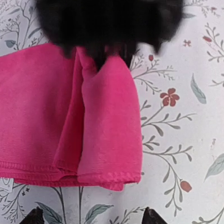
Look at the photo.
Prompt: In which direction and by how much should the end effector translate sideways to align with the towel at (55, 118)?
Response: Left: 3.6 centimetres

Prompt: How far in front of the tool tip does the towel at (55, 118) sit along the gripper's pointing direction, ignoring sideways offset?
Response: 10.1 centimetres

